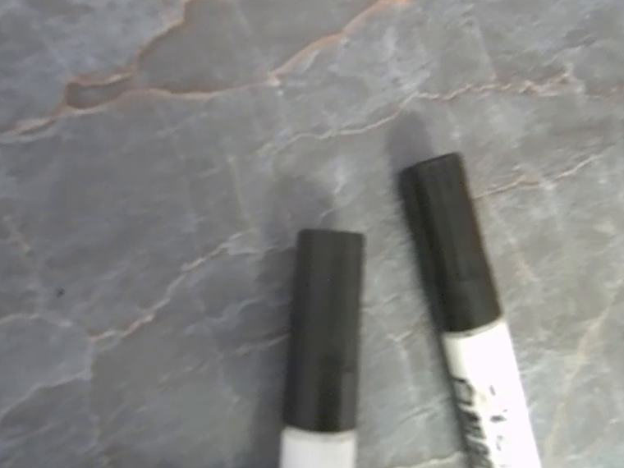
Question: What depth does the camera see the black pen cap at (328, 276) at? In mm, please.
Answer: 103

Question: Tell me if the black pen cap at (328, 276) would slide into a 23 millimeters opening without touching the sides. (yes/no)
Answer: Yes.

